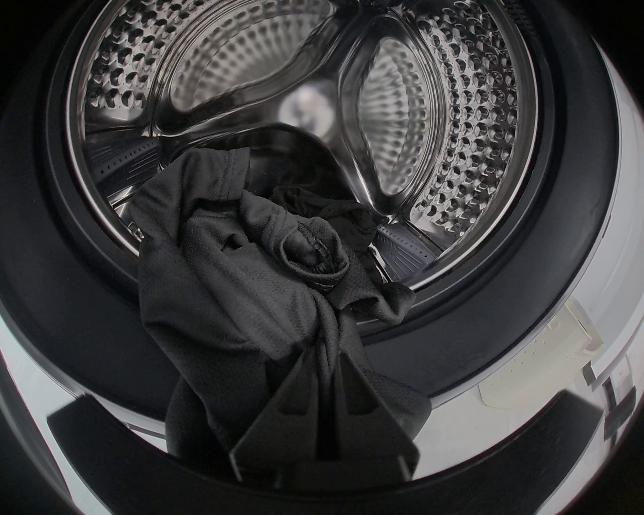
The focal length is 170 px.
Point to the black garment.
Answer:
(228,295)

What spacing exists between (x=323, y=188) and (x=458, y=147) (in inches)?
9.72

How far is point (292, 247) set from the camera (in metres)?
0.103

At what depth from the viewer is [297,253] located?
10.4cm

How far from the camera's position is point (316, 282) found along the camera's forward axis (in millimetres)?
101

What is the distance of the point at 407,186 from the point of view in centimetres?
31.5

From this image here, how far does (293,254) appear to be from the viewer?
0.104 metres

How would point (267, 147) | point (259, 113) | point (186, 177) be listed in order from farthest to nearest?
point (267, 147), point (259, 113), point (186, 177)

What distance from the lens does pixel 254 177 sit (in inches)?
9.93

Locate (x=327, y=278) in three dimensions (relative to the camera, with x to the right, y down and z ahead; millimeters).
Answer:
(4, 12, 99)

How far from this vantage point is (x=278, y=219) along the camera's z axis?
10.8 cm

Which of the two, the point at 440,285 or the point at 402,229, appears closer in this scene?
the point at 440,285

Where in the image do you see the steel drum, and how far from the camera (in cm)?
[430, 121], 24.3 cm

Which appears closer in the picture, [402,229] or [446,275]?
[446,275]

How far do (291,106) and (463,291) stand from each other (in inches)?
10.52

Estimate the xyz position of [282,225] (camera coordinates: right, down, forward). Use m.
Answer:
(-0.024, -0.020, 0.107)

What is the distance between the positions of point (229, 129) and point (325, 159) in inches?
5.71

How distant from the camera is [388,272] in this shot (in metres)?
0.263

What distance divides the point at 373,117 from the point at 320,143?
112 millimetres
